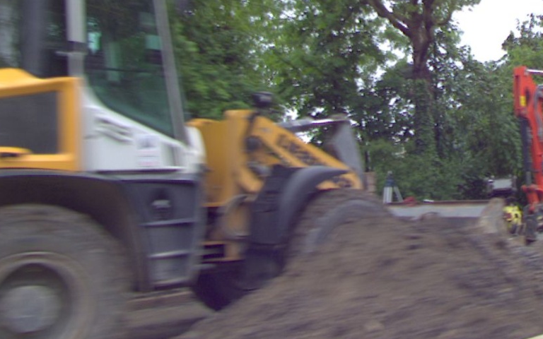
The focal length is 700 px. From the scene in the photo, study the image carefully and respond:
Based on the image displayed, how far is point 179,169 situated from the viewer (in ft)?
18.8

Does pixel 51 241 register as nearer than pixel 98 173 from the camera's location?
Yes

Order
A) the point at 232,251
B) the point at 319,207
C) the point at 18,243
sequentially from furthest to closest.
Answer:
the point at 232,251 > the point at 319,207 > the point at 18,243

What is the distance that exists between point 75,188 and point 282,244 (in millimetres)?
1665

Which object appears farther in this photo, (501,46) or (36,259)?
(501,46)

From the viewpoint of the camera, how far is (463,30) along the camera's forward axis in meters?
23.2

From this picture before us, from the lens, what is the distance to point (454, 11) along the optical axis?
691 inches

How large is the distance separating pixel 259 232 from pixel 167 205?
1.00m

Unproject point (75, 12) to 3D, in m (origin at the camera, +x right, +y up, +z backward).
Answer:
(-1.41, 1.11, -5.43)

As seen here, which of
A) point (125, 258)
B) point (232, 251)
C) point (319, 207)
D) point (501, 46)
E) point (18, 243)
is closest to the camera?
point (18, 243)

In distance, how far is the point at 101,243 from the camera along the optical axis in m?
4.97

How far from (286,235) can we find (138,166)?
133 centimetres

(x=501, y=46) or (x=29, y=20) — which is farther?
(x=501, y=46)

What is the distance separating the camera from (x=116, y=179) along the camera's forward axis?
5.28m

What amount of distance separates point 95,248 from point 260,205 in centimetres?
167

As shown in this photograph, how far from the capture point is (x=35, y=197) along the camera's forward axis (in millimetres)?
5442

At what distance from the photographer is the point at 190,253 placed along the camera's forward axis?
5488 mm

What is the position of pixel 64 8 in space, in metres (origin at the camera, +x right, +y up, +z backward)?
(-1.81, 1.39, -6.64)

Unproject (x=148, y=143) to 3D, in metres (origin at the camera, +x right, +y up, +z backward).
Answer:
(-0.91, 0.19, -5.55)

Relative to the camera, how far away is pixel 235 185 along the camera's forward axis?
6.41m

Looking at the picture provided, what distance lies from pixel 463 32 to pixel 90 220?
65.0 feet

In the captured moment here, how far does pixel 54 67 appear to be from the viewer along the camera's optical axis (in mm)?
5545

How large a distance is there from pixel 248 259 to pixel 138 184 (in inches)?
55.8
